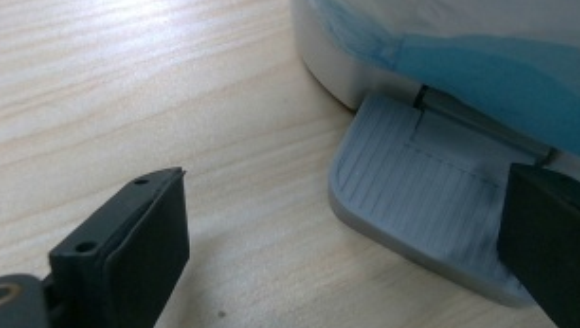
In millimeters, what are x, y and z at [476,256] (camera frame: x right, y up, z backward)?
(42, -21, -91)

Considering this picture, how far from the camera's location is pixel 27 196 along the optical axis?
0.12 meters

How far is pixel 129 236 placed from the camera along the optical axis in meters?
0.07

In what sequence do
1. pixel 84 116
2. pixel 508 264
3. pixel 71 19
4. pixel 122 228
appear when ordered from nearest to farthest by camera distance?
pixel 122 228 < pixel 508 264 < pixel 84 116 < pixel 71 19

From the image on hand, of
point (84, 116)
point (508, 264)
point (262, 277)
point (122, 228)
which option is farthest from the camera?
point (84, 116)

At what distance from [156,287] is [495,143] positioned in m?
0.09

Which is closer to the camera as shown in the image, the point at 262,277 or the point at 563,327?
the point at 563,327

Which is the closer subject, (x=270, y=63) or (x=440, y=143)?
(x=440, y=143)

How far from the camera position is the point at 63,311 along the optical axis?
6.0 cm

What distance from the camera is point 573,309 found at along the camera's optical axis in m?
0.07

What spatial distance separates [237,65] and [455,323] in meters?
0.11

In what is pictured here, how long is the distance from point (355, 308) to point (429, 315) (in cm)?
1.9

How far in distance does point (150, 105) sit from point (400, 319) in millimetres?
101

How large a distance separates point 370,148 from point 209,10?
0.326ft

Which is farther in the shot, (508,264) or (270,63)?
(270,63)

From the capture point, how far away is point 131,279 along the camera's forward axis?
0.07m

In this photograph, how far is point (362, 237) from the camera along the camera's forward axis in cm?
11.6

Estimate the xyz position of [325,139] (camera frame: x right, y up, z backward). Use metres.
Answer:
(0.012, 0.008, -0.134)

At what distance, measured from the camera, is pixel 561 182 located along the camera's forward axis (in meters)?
0.08

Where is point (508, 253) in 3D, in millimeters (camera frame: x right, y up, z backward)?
(48, -20, -88)

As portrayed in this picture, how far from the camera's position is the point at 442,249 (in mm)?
92

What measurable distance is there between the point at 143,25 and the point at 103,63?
0.02 metres

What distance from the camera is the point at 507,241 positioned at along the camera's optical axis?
88 millimetres
